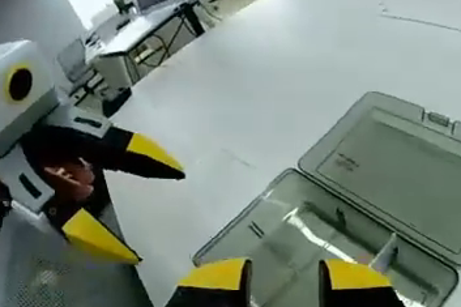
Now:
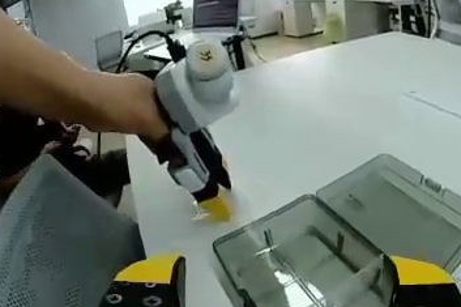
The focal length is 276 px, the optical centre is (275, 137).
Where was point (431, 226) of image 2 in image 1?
[448, 171]
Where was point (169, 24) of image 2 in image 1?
[123, 14]
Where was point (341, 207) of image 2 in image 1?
[333, 172]
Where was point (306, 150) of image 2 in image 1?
[281, 107]
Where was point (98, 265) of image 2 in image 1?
out of view
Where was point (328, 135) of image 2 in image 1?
[302, 82]
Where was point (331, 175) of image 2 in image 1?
[315, 130]
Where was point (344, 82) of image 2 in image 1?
[308, 19]
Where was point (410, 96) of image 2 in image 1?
[384, 15]
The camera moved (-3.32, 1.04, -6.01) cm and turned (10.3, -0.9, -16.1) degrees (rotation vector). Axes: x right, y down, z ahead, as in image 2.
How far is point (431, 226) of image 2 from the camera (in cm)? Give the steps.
Same point in image 1: (448, 171)
Lens distortion: too large to triangulate
Depth by eye ≈ 24.9 cm
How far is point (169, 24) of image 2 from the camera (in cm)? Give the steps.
Same point in image 1: (123, 14)
Lens distortion: too large to triangulate
Depth by eye ≈ 241.0 cm
